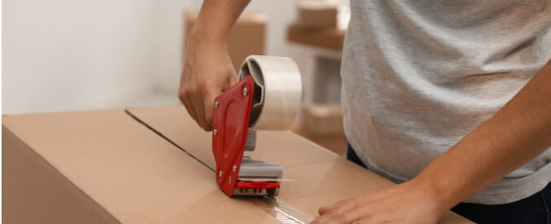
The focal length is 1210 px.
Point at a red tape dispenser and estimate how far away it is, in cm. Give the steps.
Position in the image: (252, 114)
Edges: (232, 195), (273, 57)
Span in the image = sqrt((273 - 232)^2 + (195 - 57)^2) = 144 px
True span: about 19.5 cm
Depth = focal length * true span / span in the image = 1210 * 19.5 / 144 = 163.9 cm
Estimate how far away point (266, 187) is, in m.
1.66
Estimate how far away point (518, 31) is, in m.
1.67
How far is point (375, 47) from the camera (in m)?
1.74
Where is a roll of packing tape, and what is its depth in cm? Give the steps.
Position in the image: (273, 91)
Edges: (268, 56), (278, 129)
Span in the image = sqrt((278 - 268)^2 + (129 - 56)^2) = 74 px
True span: about 9.8 cm
Depth = focal length * true span / span in the image = 1210 * 9.8 / 74 = 160.2 cm
